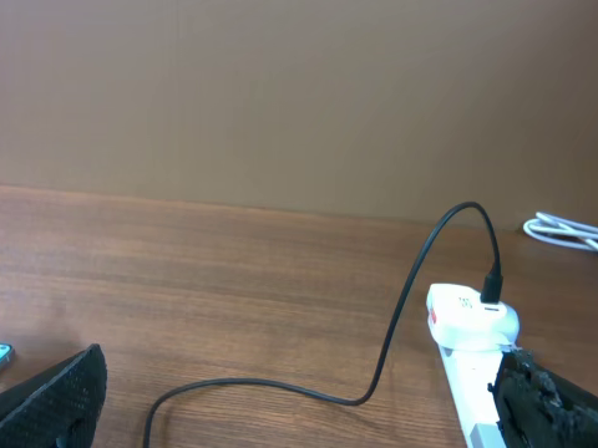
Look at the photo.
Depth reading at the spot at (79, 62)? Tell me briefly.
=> I'd say 57.2 cm.
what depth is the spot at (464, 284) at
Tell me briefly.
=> 48.2 cm.
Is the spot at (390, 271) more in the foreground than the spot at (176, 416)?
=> No
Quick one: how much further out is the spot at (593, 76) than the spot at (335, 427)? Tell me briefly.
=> About 23.9 cm.
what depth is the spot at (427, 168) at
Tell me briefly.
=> Roughly 60.5 cm.
